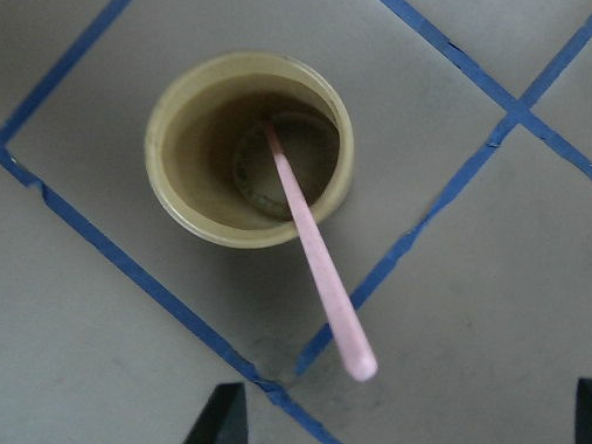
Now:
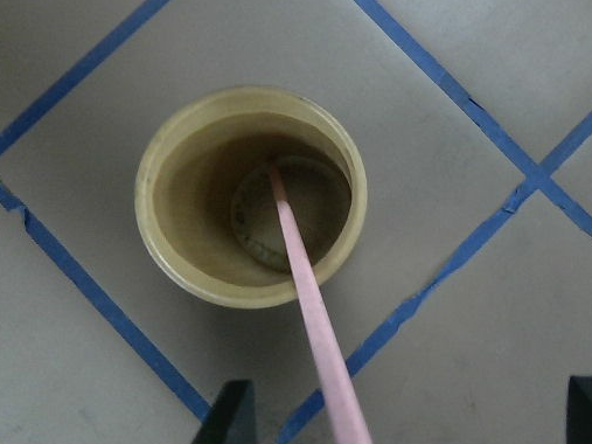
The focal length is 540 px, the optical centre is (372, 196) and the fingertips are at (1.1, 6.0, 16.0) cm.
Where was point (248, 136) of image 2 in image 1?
[242, 97]
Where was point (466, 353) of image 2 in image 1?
[461, 279]
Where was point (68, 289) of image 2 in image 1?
[90, 252]
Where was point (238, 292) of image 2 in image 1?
[246, 235]
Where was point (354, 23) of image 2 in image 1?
out of view
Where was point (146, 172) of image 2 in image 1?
[153, 136]
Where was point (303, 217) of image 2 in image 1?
[299, 167]
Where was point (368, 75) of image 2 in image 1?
[350, 28]
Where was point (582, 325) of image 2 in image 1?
[566, 245]
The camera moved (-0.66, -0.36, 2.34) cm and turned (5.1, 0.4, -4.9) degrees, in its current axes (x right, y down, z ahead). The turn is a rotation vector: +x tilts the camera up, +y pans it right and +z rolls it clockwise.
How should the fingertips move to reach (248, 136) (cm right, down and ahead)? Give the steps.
In image 1: (242, 97)
Lens distortion: small
Without the rotation = (242, 97) rotated by (-5.1, -0.4, 4.9) degrees = (247, 135)
Shift in x = 247 - 248 = -1 px, too small to triangulate
Depth ≈ 24.7 cm
Right of the camera = (x - centre x) · depth / focal length = (248 - 372) · 24.7 / 540 = -5.7 cm
Down from the camera = (y - centre y) · depth / focal length = (136 - 196) · 24.7 / 540 = -2.7 cm
From the fingertips = (right, down, depth) - fingertips = (-5.7, -2.7, 24.7) - (1.1, 6.0, 16.0) = (-6.8, -8.7, 8.7) cm
Would closing now pinch that exact spot? no
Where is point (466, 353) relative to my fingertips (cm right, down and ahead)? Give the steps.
In image 1: (461, 279)
Lens distortion: small
Without the rotation = (461, 279) rotated by (-5.1, -0.4, 4.9) degrees = (449, 336)
Shift in x = 449 - 466 = -17 px
Pixels from centre = 449 - 372 = 77 px
Depth = (focal length · move right - pixels from centre · move ahead) / shift = (540 · (-0.66) - 77 · 2.34) / (-17) = (-356.4 - 180.18) / (-17) = -536.58 / (-17) = 31.6 cm
Right of the camera = (x - centre x) · depth / focal length = (466 - 372) · 31.6 / 540 = 5.5 cm
Down from the camera = (y - centre y) · depth / focal length = (353 - 196) · 31.6 / 540 = 9.2 cm
From the fingertips = (right, down, depth) - fingertips = (5.5, 9.2, 31.6) - (1.1, 6.0, 16.0) = (4.4, 3.2, 15.6) cm
Would closing now pinch that exact spot? no
